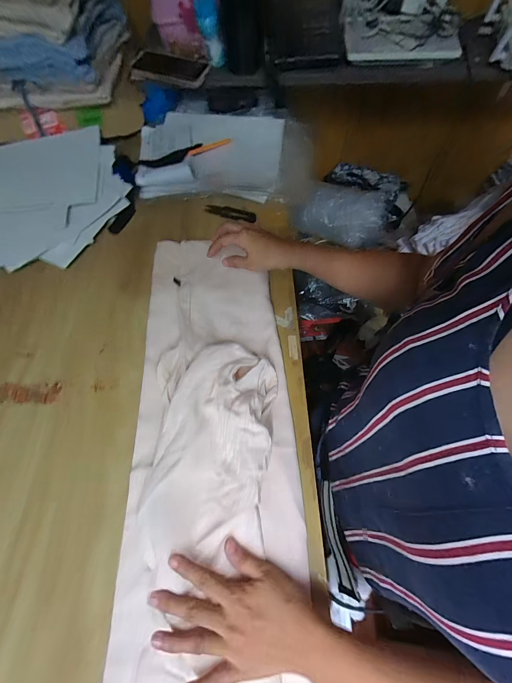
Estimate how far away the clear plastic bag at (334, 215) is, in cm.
77.0
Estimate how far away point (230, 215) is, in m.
0.521
